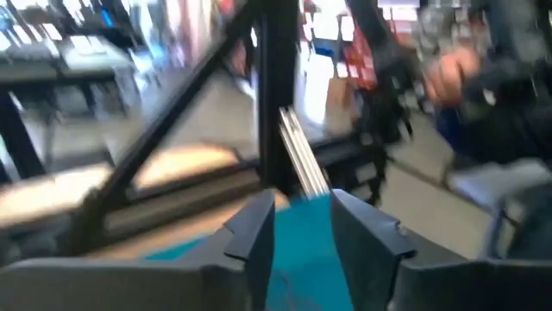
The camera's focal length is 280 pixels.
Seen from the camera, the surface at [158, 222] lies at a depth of 29.2 cm.
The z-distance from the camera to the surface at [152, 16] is 307.4 cm.
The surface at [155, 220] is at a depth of 29.2 cm.
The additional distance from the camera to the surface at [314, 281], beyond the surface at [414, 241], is 18.0 cm.
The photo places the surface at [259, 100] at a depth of 31.3 cm.
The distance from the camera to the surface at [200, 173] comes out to 36.6 cm.
